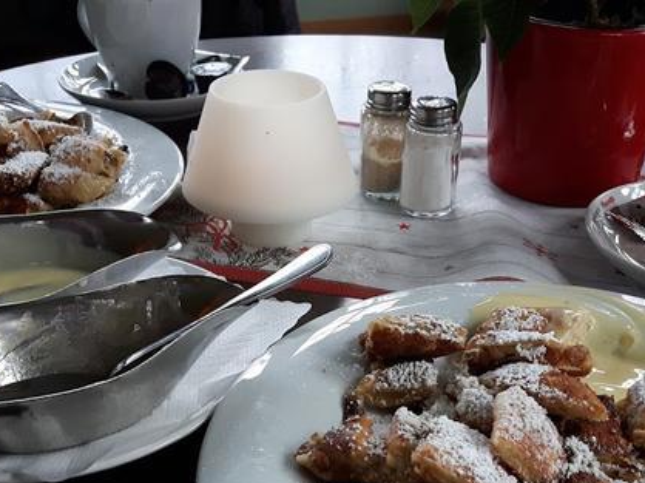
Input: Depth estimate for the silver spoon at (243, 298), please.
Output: 51.9 cm.
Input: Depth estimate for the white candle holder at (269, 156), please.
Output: 64.9 cm.
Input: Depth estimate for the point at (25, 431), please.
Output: 46.9 cm.
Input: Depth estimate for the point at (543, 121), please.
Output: 71.1 cm.
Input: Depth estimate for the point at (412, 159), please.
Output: 71.0 cm.
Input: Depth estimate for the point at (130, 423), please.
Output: 49.1 cm.
